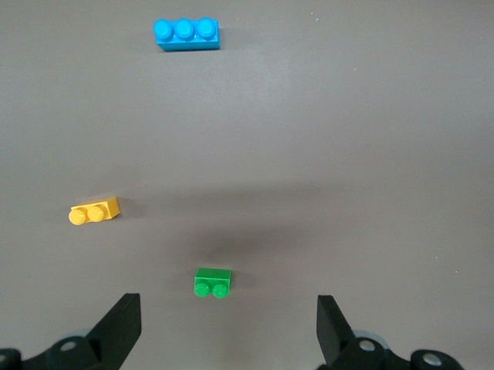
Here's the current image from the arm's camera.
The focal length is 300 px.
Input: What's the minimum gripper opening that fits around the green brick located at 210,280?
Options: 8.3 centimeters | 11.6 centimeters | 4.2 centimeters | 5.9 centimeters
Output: 4.2 centimeters
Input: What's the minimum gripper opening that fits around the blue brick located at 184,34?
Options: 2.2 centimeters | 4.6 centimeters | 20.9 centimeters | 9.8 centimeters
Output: 4.6 centimeters
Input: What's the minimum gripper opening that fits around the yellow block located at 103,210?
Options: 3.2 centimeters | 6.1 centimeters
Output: 3.2 centimeters
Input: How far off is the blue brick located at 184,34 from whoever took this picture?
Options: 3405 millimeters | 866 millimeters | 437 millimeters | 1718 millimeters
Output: 437 millimeters
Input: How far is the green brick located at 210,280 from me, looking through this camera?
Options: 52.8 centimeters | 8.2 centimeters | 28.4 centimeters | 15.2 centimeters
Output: 52.8 centimeters
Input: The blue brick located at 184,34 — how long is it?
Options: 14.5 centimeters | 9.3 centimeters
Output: 9.3 centimeters
